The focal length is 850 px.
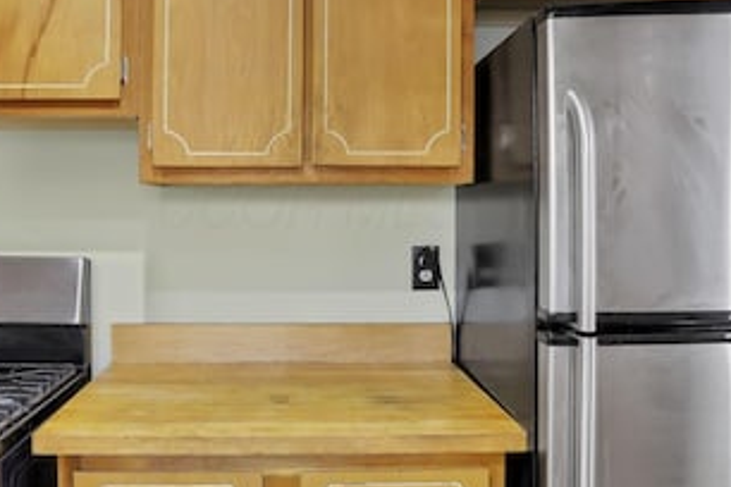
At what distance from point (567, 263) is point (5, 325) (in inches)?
55.0

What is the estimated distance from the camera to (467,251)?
2.11 m

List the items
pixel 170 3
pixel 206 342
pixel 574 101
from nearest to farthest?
1. pixel 574 101
2. pixel 170 3
3. pixel 206 342

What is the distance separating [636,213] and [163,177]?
983 millimetres

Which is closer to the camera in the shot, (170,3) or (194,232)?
(170,3)

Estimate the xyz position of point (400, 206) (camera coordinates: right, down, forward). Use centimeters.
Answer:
(9, -10, 222)

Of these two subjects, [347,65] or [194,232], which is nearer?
[347,65]

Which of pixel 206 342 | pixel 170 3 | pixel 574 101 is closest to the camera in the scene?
pixel 574 101

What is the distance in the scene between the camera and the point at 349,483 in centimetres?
156

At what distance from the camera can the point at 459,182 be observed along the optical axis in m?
1.92

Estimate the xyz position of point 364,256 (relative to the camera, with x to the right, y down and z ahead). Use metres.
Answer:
(-0.01, 0.03, 2.23)

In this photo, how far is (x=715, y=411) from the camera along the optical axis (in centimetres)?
146

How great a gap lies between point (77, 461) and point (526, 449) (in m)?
0.81

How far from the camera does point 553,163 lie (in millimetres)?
1455

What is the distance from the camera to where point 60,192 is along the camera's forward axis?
215cm

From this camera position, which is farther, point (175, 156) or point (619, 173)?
point (175, 156)

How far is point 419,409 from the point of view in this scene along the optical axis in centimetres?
172

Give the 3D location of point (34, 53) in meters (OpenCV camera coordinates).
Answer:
(-0.72, -0.41, 1.78)

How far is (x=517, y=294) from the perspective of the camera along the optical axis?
1.64m

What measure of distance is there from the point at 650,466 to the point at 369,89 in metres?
0.92

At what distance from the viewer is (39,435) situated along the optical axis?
1504 millimetres

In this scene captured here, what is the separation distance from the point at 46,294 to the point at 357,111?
926 millimetres

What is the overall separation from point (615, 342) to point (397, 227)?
0.87 meters
